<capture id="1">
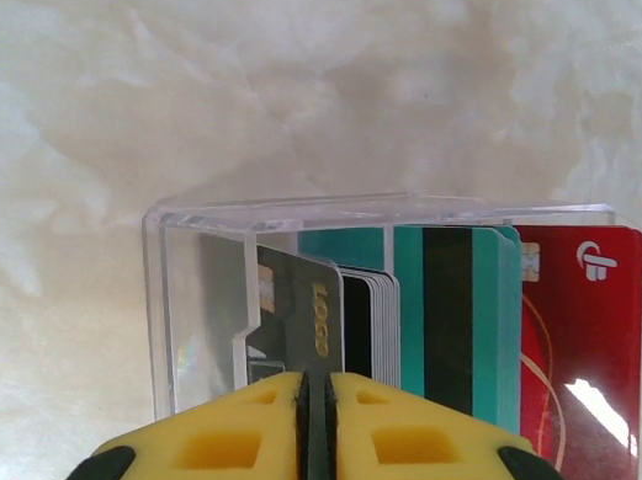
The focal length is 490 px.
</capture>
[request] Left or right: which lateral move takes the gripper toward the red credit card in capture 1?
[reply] right
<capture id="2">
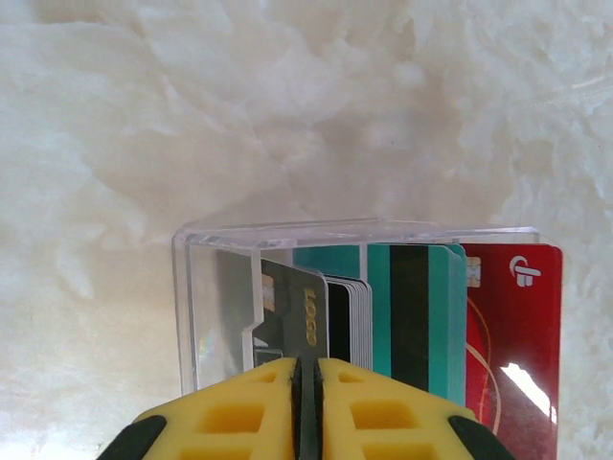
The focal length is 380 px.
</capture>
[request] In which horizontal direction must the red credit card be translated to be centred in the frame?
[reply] left
